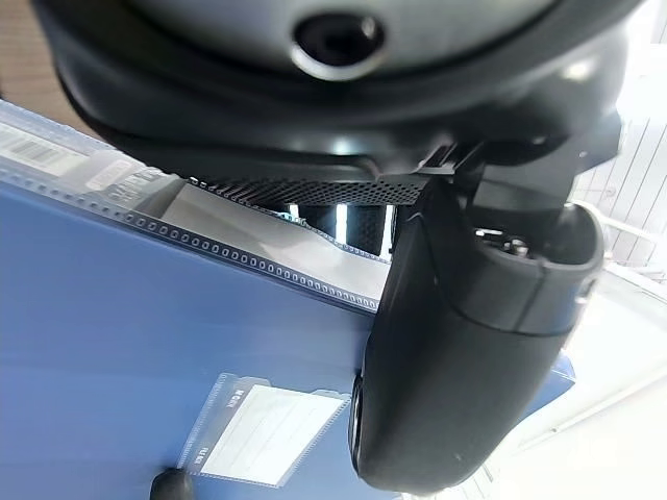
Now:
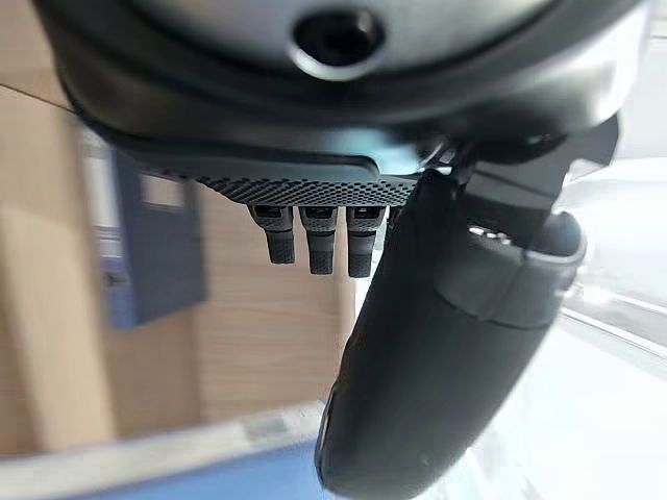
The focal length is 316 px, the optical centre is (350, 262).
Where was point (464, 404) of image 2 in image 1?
on the gripper
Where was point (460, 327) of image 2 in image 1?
on the gripper
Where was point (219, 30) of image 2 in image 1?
on the gripper
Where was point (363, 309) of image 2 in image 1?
on the gripper
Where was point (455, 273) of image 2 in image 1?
on the gripper
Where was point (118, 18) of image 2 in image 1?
on the gripper
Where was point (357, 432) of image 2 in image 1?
on the gripper
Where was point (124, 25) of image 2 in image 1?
on the gripper
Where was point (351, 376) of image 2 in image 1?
on the gripper
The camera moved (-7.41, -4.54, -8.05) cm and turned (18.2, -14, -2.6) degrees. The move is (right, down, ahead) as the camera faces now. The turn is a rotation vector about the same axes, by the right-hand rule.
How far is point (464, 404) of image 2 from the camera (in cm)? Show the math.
Match in image 1: it moves with the camera, so can't triangulate
Depth ~ 6.3 cm
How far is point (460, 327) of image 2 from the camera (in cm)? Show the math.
Match in image 1: it moves with the camera, so can't triangulate
Depth ~ 5.7 cm
